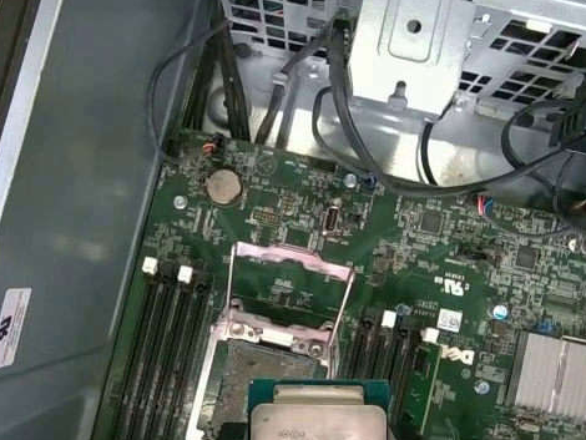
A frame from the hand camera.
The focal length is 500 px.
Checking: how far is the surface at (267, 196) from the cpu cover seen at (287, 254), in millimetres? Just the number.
36
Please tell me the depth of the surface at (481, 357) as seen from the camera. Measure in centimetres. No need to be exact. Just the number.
28
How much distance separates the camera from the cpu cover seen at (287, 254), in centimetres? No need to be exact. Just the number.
29
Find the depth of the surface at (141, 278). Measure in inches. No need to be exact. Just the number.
11
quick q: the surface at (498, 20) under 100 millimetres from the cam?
no
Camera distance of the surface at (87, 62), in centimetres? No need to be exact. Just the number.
18
